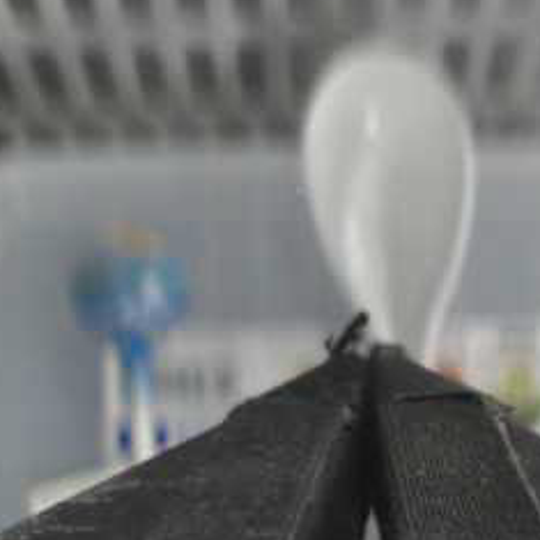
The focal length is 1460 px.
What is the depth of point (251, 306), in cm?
36.7
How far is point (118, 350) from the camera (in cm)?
34.8
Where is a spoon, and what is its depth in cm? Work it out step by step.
Pixel: (387, 129)
Endpoints: (311, 203), (474, 203)
Size in the image = 474 - 311 = 163 px
Actual size ≈ 4.1 cm
Depth = focal length × actual size / size in the image = 1460 × 4.1 / 163 = 36.7 cm
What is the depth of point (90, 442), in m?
0.351
